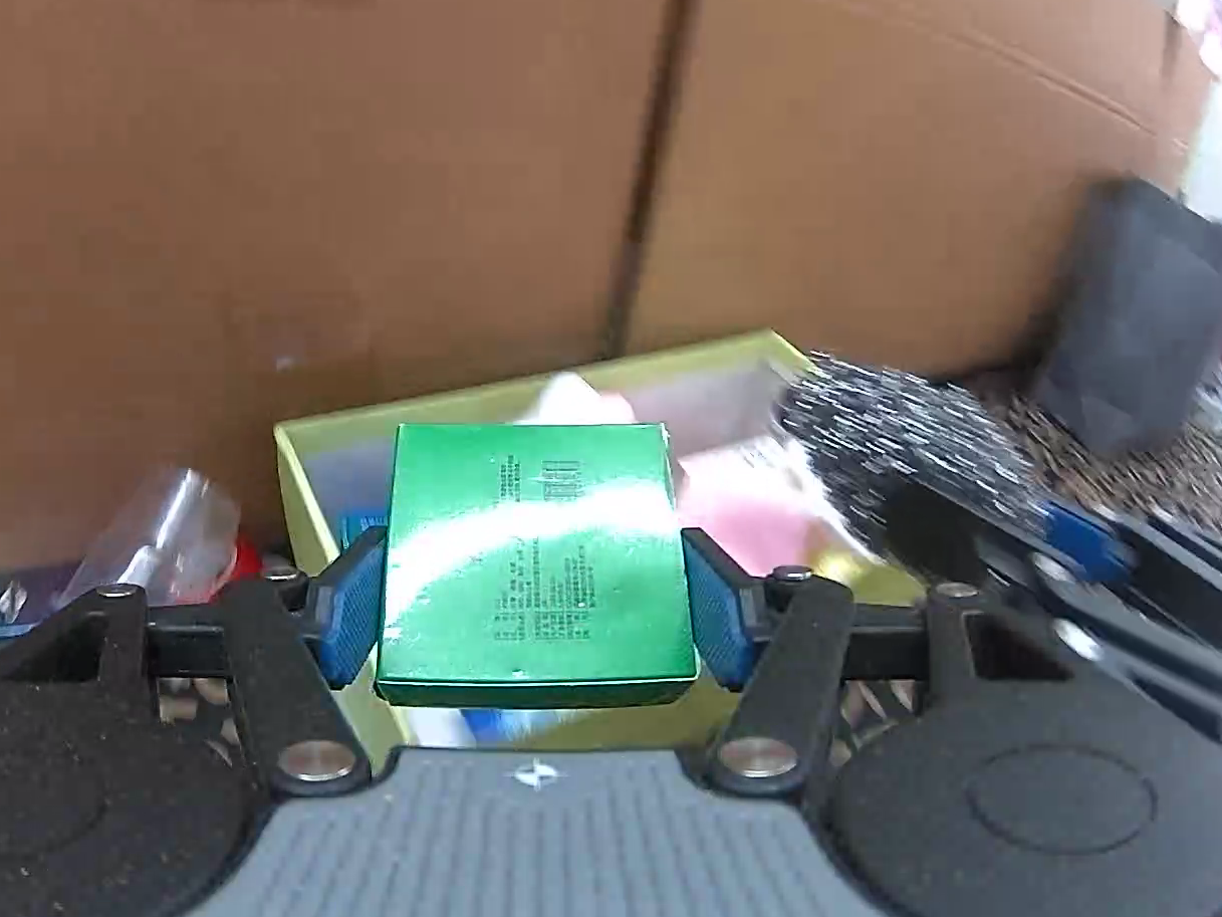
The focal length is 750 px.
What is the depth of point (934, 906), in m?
0.04
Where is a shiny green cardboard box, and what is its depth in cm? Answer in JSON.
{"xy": [536, 565], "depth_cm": 12.1}
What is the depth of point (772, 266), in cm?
40.3
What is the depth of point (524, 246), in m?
0.33
